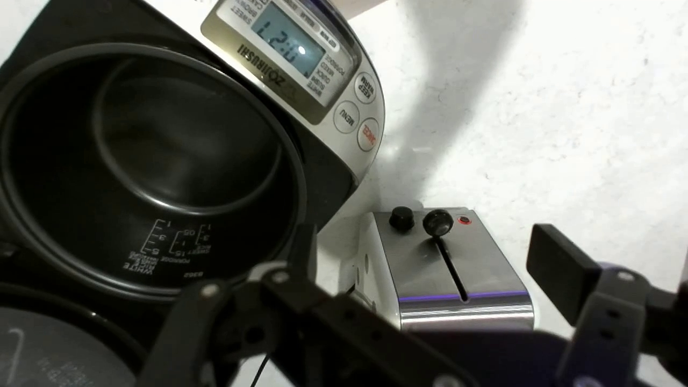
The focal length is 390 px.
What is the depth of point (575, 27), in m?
0.41
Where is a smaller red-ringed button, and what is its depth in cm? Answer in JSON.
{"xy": [464, 220], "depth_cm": 46.3}
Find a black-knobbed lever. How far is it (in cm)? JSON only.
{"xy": [438, 222], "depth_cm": 41.7}
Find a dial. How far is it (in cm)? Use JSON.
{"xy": [401, 219], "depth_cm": 43.9}
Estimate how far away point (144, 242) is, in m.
0.37
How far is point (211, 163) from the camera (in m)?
0.41
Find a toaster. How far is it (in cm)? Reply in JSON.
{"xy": [413, 266], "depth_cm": 39.8}
